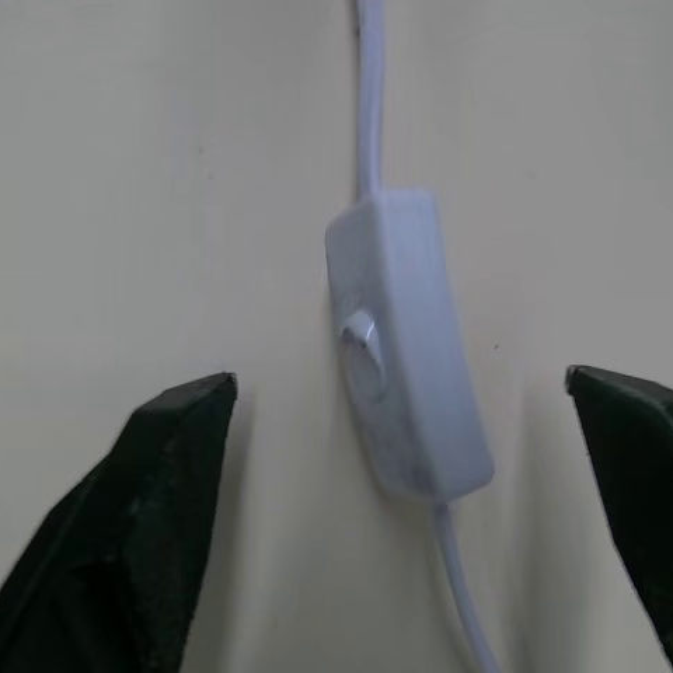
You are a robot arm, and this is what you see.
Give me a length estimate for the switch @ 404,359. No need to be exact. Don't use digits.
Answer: Six centimetres.
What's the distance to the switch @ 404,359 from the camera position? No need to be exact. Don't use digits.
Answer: Ten centimetres.
